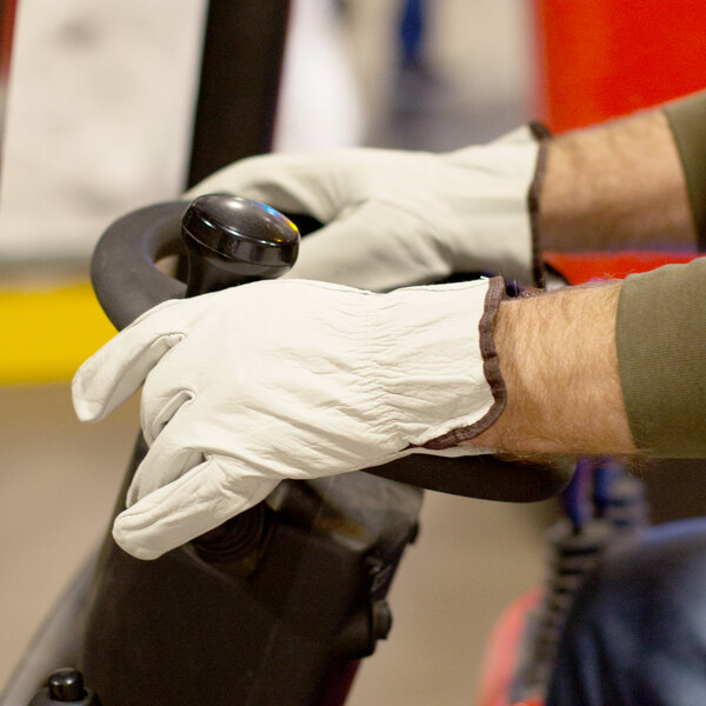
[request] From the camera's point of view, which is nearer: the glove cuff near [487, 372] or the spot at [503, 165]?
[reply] The glove cuff near [487, 372]
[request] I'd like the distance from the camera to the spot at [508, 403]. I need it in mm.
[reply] Around 691 mm
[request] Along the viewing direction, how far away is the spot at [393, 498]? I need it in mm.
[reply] Around 813 mm
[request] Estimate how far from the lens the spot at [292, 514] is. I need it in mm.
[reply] Around 762 mm
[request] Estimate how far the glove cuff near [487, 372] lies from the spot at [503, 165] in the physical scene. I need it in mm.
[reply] Around 358 mm
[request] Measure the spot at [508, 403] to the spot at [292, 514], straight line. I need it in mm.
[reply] Around 146 mm
